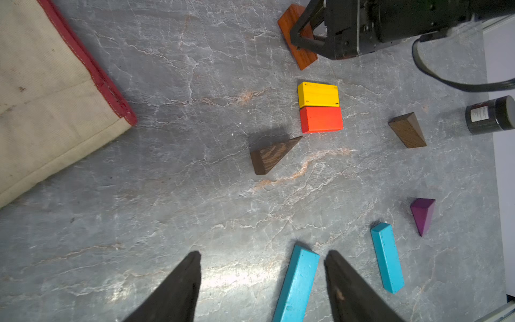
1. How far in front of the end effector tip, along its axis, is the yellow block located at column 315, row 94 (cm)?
18.8 cm.
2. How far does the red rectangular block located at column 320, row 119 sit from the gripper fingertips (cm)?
19.3 cm.
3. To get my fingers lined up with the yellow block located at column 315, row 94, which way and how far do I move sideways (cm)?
Right 7.4 cm.
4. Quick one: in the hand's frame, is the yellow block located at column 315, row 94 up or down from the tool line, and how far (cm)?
Up 5.1 cm.
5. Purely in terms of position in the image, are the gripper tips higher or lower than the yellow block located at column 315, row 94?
Lower.
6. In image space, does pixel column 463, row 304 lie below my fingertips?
Yes.
